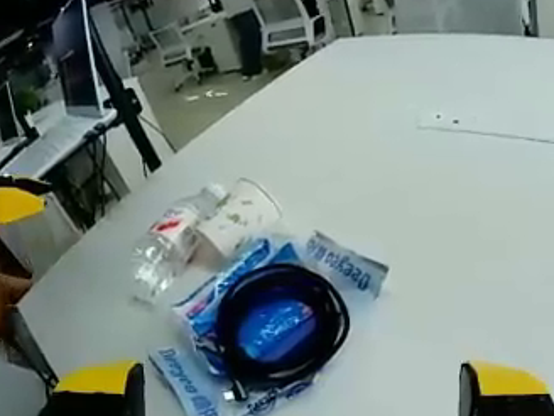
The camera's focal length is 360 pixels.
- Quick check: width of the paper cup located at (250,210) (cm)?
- 5.2cm
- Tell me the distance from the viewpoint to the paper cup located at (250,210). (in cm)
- 38.2cm
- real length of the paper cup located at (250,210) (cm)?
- 8.4cm
